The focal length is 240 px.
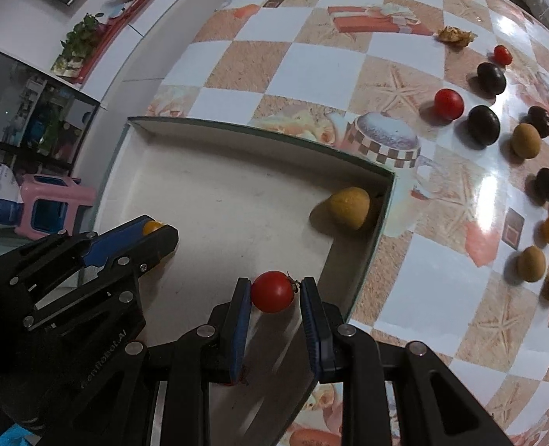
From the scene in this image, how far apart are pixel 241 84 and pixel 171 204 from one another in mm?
116

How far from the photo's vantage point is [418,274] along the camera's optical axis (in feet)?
0.408

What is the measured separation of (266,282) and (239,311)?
29mm

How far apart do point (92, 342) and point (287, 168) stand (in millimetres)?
144

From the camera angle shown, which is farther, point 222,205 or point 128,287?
point 222,205

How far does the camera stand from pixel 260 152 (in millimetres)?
156

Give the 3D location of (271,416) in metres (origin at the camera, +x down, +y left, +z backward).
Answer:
(0.140, 0.002, -0.132)

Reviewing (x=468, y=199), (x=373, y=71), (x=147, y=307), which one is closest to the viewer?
(x=468, y=199)

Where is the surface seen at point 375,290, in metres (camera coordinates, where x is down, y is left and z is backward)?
(0.041, -0.061, -0.131)

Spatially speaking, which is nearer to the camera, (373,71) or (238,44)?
(373,71)

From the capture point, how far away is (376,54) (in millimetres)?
147

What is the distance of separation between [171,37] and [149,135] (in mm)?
1540

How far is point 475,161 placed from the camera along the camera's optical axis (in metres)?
0.118

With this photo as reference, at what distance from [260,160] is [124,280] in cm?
11.3

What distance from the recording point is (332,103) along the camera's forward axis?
15.3 centimetres

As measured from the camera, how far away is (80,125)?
3.546ft

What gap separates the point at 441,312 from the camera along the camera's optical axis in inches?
4.55

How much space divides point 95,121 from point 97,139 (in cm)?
15.0

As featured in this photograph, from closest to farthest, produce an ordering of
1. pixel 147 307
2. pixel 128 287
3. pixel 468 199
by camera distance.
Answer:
pixel 128 287 → pixel 468 199 → pixel 147 307

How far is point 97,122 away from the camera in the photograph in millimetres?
1173

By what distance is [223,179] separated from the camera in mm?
167

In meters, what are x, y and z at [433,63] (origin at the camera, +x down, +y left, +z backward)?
(-0.131, -0.130, -0.131)

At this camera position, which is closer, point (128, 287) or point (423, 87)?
point (128, 287)
